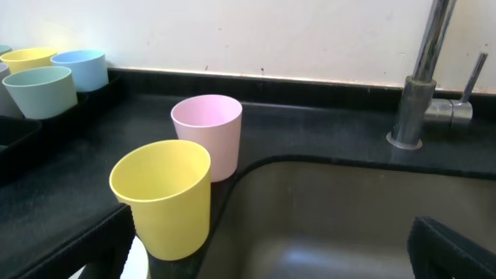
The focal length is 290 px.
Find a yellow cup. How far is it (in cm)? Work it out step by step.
Location: (161, 174)
Opposite edges: (160, 141), (160, 258)
Apparent size = 258 − 141 = 117 px
True size ≈ 9.9 cm
Depth = focal length × true size ÷ apparent size = 290 × 9.9 ÷ 117 = 24.5 cm
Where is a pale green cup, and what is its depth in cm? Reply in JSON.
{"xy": [41, 88], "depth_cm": 36.8}
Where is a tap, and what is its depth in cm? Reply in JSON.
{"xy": [420, 108], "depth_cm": 36.8}
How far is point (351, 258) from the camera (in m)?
0.272
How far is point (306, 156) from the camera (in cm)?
38.2
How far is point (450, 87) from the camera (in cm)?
46.6
